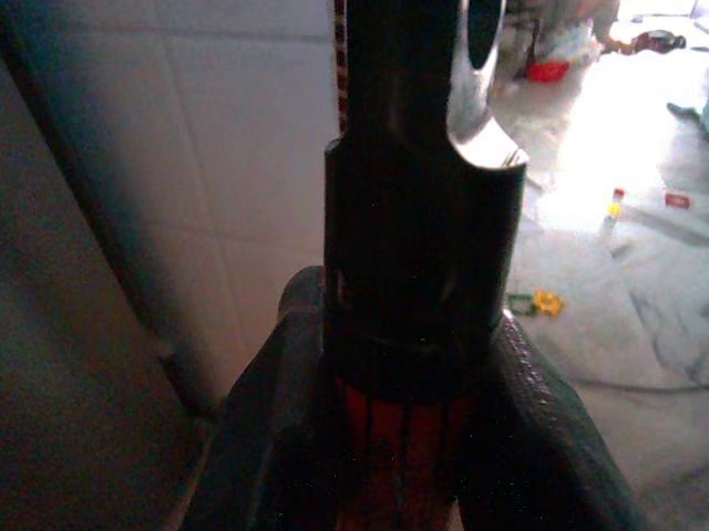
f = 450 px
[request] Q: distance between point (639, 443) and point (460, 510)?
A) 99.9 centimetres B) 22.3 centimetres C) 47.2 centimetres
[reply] A
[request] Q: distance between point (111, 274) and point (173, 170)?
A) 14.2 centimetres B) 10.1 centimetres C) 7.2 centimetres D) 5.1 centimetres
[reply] A
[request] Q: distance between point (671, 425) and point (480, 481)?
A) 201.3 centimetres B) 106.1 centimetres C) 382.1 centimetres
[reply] B
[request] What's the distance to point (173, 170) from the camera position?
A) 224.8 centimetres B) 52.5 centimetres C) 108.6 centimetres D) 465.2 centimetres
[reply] B
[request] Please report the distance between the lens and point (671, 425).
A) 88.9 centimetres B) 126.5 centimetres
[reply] A
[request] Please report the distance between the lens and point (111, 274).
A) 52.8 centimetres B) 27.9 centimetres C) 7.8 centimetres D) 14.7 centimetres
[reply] A
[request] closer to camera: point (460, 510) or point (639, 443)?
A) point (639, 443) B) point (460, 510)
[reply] B
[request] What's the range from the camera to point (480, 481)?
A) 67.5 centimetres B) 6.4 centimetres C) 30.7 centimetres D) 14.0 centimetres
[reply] B
